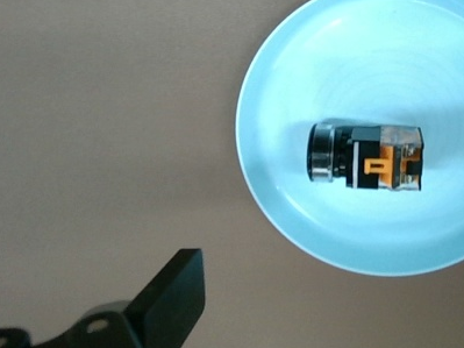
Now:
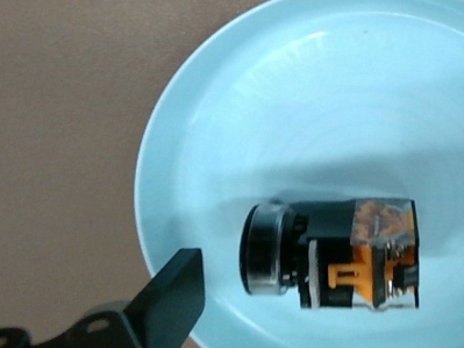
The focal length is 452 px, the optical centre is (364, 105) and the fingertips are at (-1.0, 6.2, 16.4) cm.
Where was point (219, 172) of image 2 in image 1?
[289, 102]
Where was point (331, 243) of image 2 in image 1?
[368, 144]
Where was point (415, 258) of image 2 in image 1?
[420, 158]
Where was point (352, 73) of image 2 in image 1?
[384, 39]
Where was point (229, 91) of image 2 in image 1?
[301, 48]
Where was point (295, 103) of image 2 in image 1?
[344, 57]
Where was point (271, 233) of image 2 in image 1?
[327, 140]
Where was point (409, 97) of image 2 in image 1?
[421, 57]
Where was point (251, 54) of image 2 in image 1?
[317, 24]
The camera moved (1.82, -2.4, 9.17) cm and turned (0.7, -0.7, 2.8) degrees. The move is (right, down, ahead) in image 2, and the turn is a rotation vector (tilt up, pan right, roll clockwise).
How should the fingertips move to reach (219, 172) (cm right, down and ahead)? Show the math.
In image 1: (289, 102)
Lens distortion: small
Corrected for the turn = (289, 102) rotated by (-0.7, 0.7, -2.8) degrees = (295, 111)
Disparity in x = 295 - 219 = 76 px
Pixels from centre = 295 - 364 = -69 px
Depth = (focal length · move right - pixels from centre · move ahead) / disparity = (452 · 1.82 - (-69) · 9.17) / 76 = (822.64 - (-632.73)) / 76 = 1455.37 / 76 = 19.1 cm
Right of the camera = (x - centre x) · depth / focal length = (219 - 364) · 19.1 / 452 = -6.1 cm
Down from the camera = (y - centre y) · depth / focal length = (172 - 105) · 19.1 / 452 = 2.8 cm
Offset = (right, down, depth) - fingertips = (-6.1, 2.8, 19.1) - (-1.0, 6.2, 16.4) = (-5.1, -3.4, 2.7) cm
Would closing now pinch that exact spot? no
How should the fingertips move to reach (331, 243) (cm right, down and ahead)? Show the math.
In image 1: (368, 144)
Lens distortion: small
Corrected for the turn = (368, 144) rotated by (-0.7, 0.7, -2.8) degrees = (376, 149)
Disparity in y = 149 - 243 = -94 px
Pixels from centre = 149 - 105 = 44 px
Depth = (focal length · move down - pixels from centre · move ahead) / disparity = (452 · (-2.4) - 44 · 9.17) / (-94) = (-1084.8 - 403.48) / (-94) = -1488.28 / (-94) = 15.8 cm
Right of the camera = (x - centre x) · depth / focal length = (331 - 364) · 15.8 / 452 = -1.2 cm
Down from the camera = (y - centre y) · depth / focal length = (243 - 105) · 15.8 / 452 = 4.8 cm
Offset = (right, down, depth) - fingertips = (-1.2, 4.8, 15.8) - (-1.0, 6.2, 16.4) = (-0.2, -1.4, -0.6) cm
Would closing now pinch that exact spot? maybe
